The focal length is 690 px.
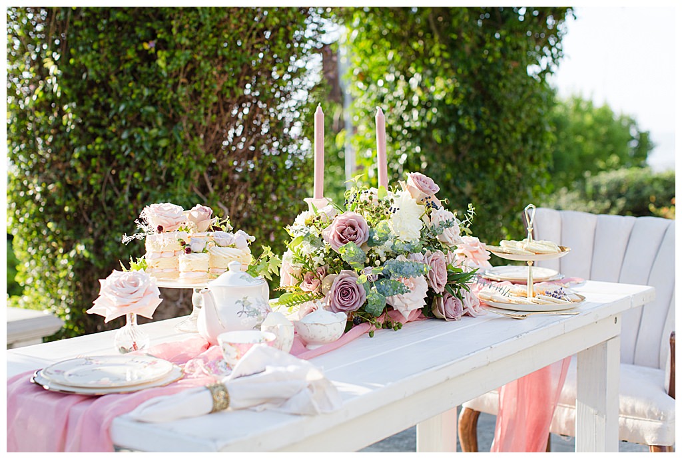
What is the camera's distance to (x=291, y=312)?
1544 millimetres

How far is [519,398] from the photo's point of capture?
213cm

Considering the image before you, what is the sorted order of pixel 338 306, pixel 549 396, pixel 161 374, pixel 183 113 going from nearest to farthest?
1. pixel 161 374
2. pixel 338 306
3. pixel 549 396
4. pixel 183 113

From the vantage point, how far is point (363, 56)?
13.4 ft

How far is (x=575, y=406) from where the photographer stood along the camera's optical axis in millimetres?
2150

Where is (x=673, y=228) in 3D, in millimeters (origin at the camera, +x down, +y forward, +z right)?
(-4, 2520, 1217)

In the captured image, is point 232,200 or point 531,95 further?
point 531,95

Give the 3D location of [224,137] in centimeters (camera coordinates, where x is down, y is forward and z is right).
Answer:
(-41, 304, -52)

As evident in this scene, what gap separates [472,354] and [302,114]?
2.19 meters

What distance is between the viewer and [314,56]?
10.9ft

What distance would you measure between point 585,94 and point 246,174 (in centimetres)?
1081

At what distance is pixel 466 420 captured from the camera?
2447 millimetres

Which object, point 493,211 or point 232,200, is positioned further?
point 493,211

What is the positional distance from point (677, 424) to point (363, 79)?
270cm

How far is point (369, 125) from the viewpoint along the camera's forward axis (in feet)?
13.2

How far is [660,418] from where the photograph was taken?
2021 millimetres

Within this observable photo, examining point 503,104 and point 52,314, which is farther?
point 503,104

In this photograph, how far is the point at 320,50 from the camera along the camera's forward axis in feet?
11.0

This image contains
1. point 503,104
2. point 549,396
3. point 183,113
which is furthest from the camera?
point 503,104

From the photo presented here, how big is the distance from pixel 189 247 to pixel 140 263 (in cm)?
11

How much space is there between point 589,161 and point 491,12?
8.48 metres

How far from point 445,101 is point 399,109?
0.90 feet

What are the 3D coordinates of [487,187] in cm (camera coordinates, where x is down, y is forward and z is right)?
(-24, 387, 82)
